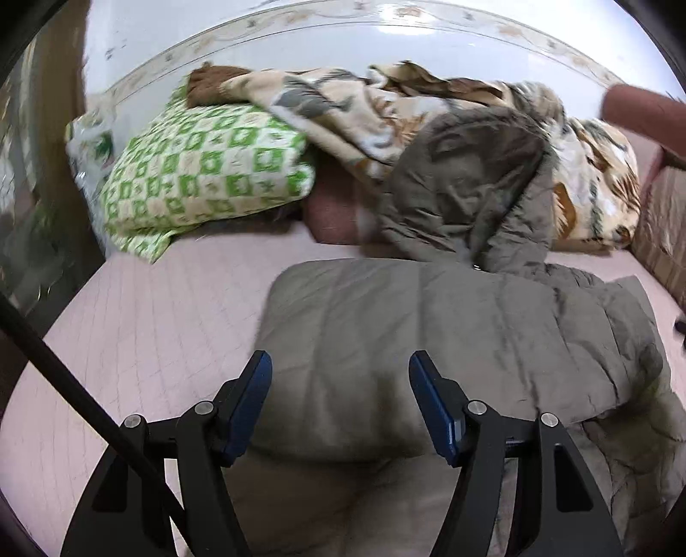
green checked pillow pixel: (x=201, y=171)
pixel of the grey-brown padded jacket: (x=428, y=326)
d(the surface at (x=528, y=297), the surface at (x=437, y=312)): 10 cm
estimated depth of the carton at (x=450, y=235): carton not visible
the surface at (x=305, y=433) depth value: 14 cm
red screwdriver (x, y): can't see any red screwdriver
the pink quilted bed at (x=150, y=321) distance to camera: 30 cm
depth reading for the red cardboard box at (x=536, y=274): not in view
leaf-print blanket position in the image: (x=351, y=106)
